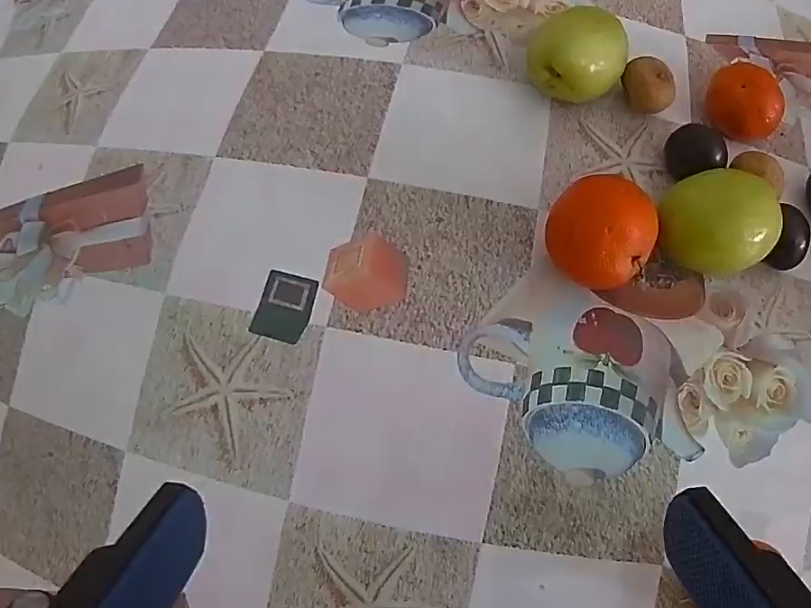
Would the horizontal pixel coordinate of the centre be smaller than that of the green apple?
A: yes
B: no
A
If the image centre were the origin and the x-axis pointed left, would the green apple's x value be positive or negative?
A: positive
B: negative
B
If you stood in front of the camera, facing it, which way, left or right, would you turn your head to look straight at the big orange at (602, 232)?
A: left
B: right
A
